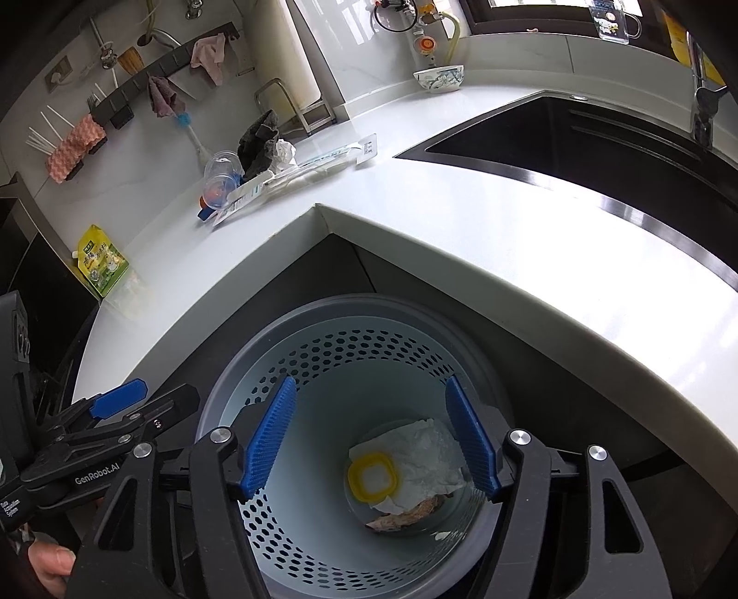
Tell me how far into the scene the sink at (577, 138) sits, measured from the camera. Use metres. 0.333 m
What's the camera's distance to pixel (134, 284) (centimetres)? 38.5 cm
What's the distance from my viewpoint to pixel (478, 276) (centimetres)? 13.6 cm
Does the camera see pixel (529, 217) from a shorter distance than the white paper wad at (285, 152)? yep
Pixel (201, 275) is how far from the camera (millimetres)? 251 mm
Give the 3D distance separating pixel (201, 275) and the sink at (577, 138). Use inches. 24.3 in
